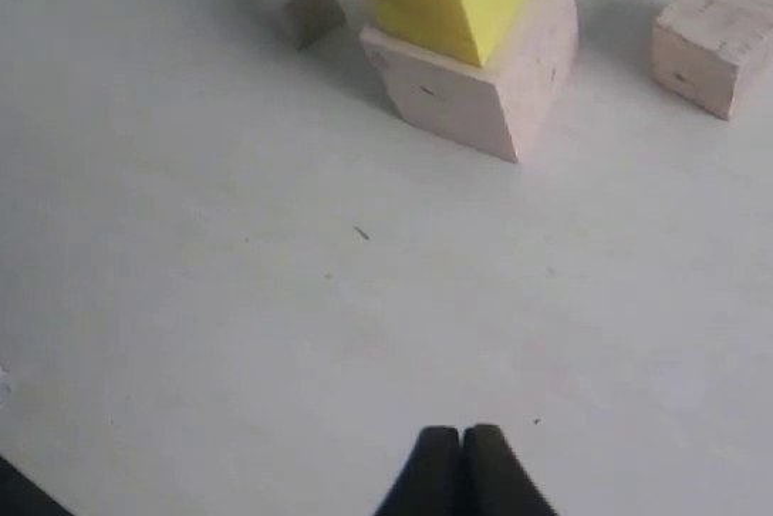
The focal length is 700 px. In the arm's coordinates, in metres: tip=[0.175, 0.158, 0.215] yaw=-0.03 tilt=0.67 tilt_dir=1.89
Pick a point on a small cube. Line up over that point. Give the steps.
Small cube: pixel (722, 41)
Where the gripper would land: (573, 481)
Gap right in the image ~ 0.080 m
Gap up in the image ~ 0.205 m
Image right, in the arm's axes = (cos(yaw), sin(yaw)) = (cos(-0.03), sin(-0.03)) = (1.000, -0.030)
Image up, in the arm's axes = (-sin(yaw), cos(yaw)) = (0.030, 1.000)
Move = gap right * image right + gap up * image up = 0.080 * (1.000, -0.030) + 0.205 * (0.030, 1.000) = (0.086, 0.203) m
Target = tip + move = (0.175, 0.158) + (0.086, 0.203) = (0.261, 0.361) m
Distance to move = sqrt(0.086**2 + 0.203**2) = 0.220 m
Lined up to begin with (within 0.02 m)? 0.220 >= 0.02, so no
